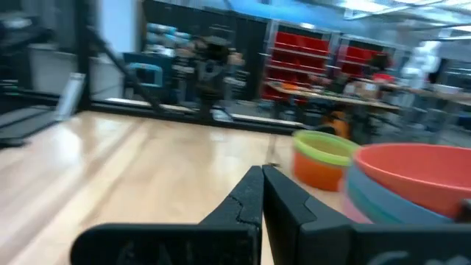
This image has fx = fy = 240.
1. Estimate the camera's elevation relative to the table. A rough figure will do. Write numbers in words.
two hundred forty-three millimetres
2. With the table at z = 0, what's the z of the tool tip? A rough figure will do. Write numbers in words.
one hundred ninety millimetres
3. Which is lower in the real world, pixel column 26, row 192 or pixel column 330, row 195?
pixel column 26, row 192
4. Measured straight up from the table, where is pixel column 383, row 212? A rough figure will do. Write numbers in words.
one hundred thirty-eight millimetres
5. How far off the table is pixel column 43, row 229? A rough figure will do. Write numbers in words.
zero millimetres
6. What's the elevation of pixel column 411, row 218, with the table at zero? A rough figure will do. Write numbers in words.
one hundred forty-six millimetres
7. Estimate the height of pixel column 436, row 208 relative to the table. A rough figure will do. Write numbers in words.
one hundred sixty millimetres
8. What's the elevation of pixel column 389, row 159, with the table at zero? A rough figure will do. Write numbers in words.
one hundred fifty millimetres
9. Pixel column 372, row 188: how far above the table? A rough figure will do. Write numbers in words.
one hundred fifty millimetres
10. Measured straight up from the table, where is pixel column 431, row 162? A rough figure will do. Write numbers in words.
one hundred fifty-seven millimetres
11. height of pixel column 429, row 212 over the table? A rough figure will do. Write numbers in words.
one hundred fifty-seven millimetres
